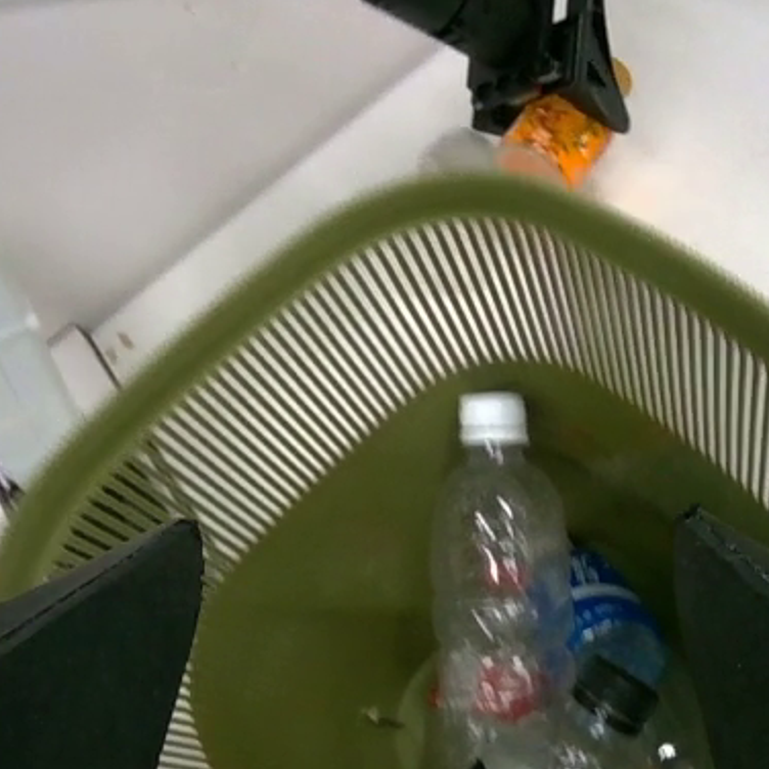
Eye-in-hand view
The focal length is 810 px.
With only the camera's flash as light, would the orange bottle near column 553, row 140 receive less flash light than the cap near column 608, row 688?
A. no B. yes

B

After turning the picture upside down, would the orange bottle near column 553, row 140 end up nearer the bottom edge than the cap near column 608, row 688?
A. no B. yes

B

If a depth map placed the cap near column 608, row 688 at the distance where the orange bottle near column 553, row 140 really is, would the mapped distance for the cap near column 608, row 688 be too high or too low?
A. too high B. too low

A

